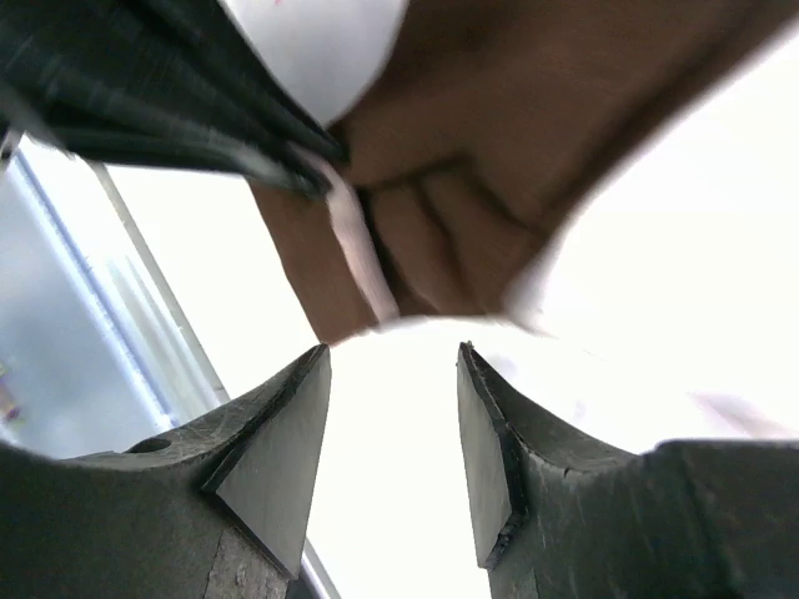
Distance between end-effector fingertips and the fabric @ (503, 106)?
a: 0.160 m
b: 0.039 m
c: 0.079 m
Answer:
c
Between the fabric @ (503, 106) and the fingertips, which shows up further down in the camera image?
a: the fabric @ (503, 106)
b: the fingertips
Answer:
b
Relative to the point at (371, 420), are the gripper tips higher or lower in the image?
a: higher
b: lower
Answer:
a
